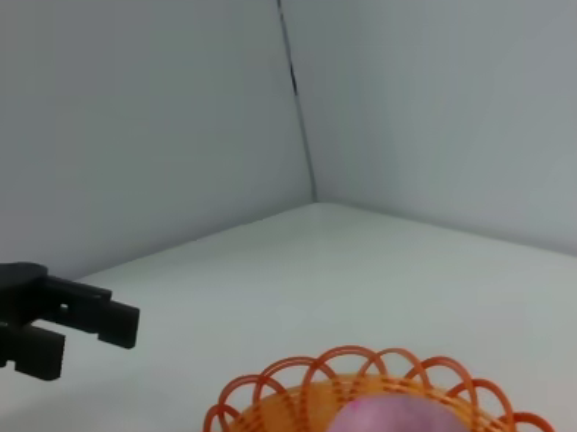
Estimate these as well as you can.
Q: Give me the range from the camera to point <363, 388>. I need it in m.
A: In this image, the depth of point <363, 388> is roughly 0.456 m.
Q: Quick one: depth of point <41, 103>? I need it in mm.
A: Point <41, 103> has a depth from the camera of 831 mm.
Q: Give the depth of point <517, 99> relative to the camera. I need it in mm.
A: Looking through the camera, point <517, 99> is about 692 mm away.
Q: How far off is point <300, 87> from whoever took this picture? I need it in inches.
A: Point <300, 87> lies at roughly 37.7 in from the camera.
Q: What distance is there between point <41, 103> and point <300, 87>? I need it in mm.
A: The estimated distance from point <300, 87> to point <41, 103> is 279 mm.
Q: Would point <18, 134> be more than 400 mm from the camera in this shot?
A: yes
